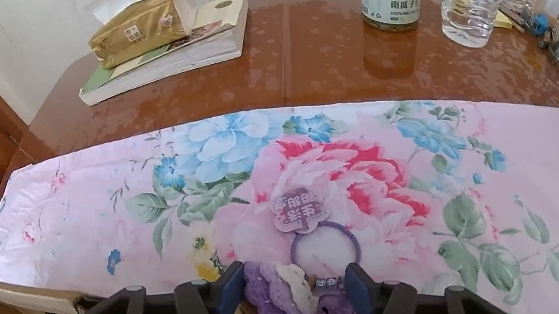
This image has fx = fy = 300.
**Consider two claims. First: the thick book is farther from the lens than the flower-shaped tag near x=297, y=211. Second: the flower-shaped tag near x=297, y=211 is farther from the lens than the thick book. Which one is correct, the first claim or the second claim?**
the first claim

**Which side edge of the frame is the floral pink cloth near x=479, y=209 closest to: right or left?**
right

**If a function returns true when its first argument is nearer the camera, does `check(the thick book, the flower-shaped tag near x=297, y=211)` return true?**
no

**Would the thick book be in the half of this photo touching the neighbouring image if the neighbour went on the right?**
no

**Of the thick book or the purple crochet charm, which would a right-moving sweep hit last?**
the purple crochet charm

